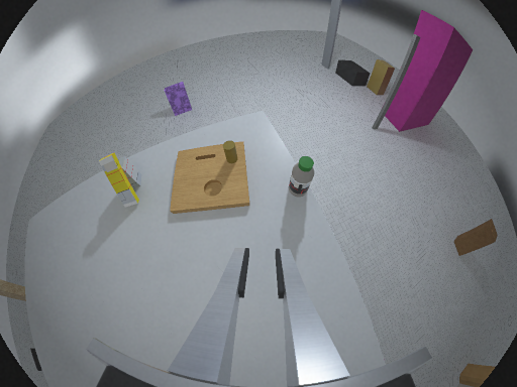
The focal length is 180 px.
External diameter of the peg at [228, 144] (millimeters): 29 mm
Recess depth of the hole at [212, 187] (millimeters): 12 mm
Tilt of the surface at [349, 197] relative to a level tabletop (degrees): 0°
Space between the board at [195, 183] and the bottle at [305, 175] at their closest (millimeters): 96 mm
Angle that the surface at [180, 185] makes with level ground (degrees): 0°
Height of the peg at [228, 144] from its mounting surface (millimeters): 55 mm
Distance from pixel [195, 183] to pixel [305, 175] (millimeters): 262 mm
